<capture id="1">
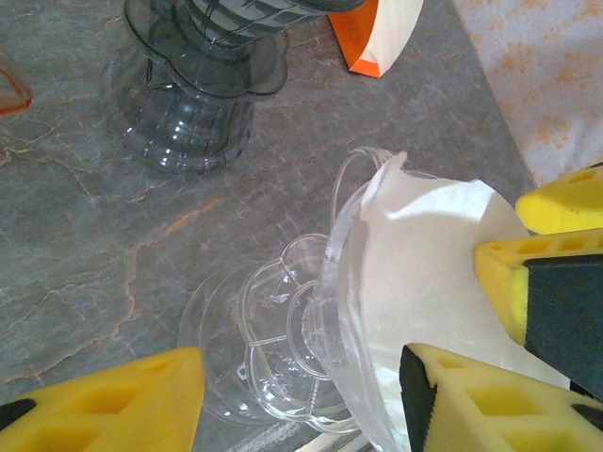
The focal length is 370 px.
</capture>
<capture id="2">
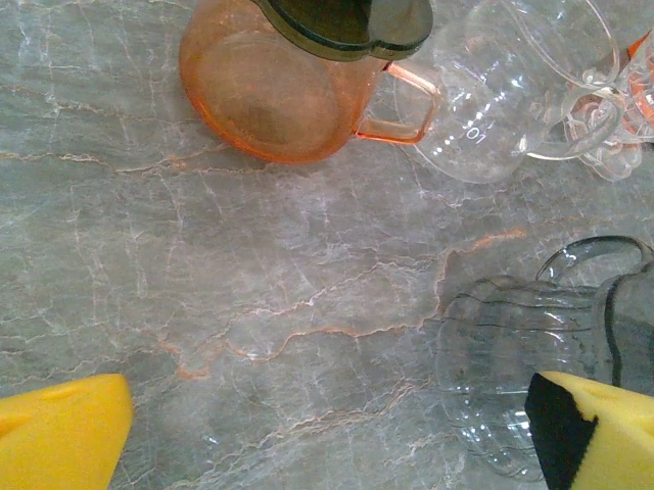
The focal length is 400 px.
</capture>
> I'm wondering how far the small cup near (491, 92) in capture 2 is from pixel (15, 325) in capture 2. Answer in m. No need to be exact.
Somewhere around 0.26 m.
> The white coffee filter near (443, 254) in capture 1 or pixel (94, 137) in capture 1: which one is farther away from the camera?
I think pixel (94, 137) in capture 1.
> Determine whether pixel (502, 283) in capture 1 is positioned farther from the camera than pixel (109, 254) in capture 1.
no
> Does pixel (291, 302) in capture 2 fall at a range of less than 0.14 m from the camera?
no
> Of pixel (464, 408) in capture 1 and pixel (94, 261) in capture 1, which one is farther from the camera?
pixel (94, 261) in capture 1
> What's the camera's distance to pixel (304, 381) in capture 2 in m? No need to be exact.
Approximately 0.20 m.
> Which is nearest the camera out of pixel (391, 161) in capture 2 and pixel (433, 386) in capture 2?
That's pixel (433, 386) in capture 2.
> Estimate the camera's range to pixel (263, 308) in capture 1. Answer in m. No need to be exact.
Looks like 0.28 m.
